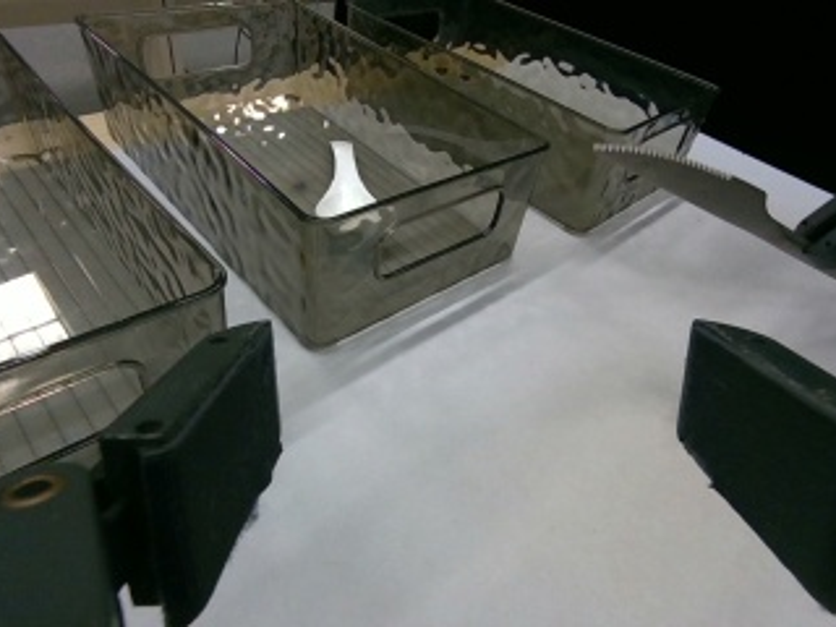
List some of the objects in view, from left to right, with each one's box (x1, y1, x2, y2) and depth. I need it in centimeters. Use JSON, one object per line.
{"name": "clear gray plastic bin", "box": [78, 0, 546, 347], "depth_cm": 35.9}
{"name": "white plastic spoon", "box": [316, 141, 379, 230], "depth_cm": 35.2}
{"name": "clear gray plastic bin", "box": [347, 0, 718, 233], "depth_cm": 49.9}

